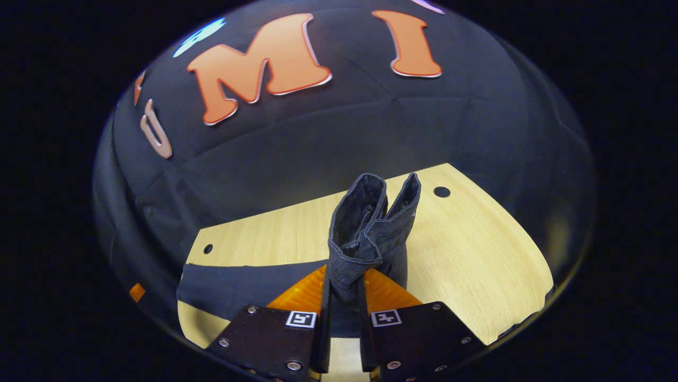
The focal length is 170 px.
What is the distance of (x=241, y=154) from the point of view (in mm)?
408

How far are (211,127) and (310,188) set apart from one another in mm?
383

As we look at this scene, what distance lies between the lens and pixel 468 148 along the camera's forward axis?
52.9cm

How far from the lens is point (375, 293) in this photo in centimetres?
9.1

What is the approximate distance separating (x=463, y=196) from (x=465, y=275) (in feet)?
0.997

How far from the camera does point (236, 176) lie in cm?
46.0

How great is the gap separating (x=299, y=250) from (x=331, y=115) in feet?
1.292

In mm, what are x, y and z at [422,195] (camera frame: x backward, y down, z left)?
(-488, -1, -258)

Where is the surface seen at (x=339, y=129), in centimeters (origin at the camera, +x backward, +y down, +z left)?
(-41.1, -19.5, 0.3)

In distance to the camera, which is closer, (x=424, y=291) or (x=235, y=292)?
(x=424, y=291)

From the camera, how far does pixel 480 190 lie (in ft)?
1.449

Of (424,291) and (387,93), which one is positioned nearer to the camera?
(424,291)

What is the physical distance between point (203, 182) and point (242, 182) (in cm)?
16.8

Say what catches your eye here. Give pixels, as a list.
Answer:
- jeans (365, 234)

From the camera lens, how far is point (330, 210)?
0.518 meters

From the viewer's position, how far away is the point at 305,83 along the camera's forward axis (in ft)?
0.984

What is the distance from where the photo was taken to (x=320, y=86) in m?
0.314

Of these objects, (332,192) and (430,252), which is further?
(332,192)
